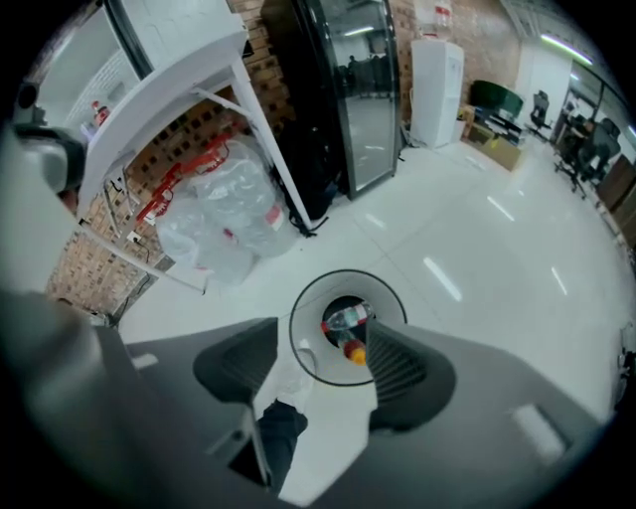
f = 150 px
* **the spot at <457, 279> camera depth:** 0.463m
* **the spot at <328, 248> → the spot at <267, 286> length:** 0.330m
* **the spot at <328, 248> camera distance:** 0.682m
* **the spot at <446, 305> camera distance:** 0.434m
